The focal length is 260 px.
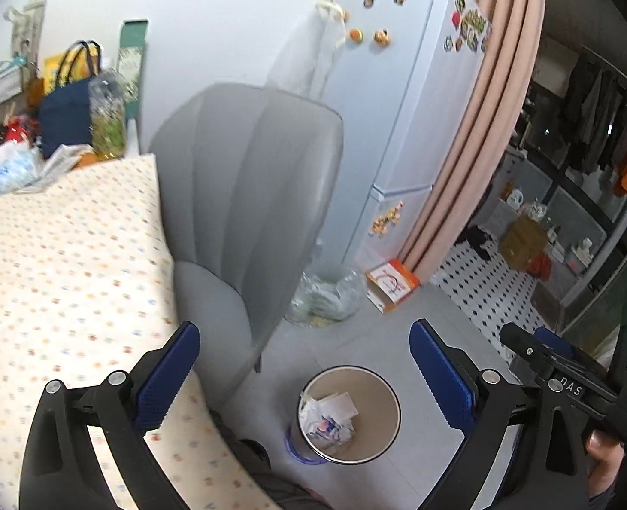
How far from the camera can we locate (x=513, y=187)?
2.092 meters

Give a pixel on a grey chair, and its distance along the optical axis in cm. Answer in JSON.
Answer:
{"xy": [252, 189], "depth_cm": 51.2}

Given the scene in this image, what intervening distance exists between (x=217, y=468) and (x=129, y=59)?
38.85 inches

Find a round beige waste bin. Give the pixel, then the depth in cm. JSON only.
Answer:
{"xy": [383, 404], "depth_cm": 56.7}

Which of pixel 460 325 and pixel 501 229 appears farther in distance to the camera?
pixel 501 229

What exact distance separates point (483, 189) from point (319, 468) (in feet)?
4.297

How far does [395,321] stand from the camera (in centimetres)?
124.5

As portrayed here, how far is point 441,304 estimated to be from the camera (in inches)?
55.31

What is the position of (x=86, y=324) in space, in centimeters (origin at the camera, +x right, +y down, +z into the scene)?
(-23.2, 7.4, 19.0)

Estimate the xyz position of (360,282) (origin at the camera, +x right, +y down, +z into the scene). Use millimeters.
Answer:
(175, 101, 976)

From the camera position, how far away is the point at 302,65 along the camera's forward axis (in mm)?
887

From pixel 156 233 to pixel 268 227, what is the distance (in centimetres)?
21.6

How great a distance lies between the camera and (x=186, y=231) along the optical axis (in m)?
0.614

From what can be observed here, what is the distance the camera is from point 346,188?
1.029 metres

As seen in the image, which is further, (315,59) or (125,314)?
(315,59)

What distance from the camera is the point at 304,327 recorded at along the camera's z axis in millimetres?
1107

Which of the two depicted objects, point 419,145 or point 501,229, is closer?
point 419,145

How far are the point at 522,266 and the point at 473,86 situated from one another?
6.205 feet

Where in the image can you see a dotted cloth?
[55, 275]

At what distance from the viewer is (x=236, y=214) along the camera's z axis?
556 mm
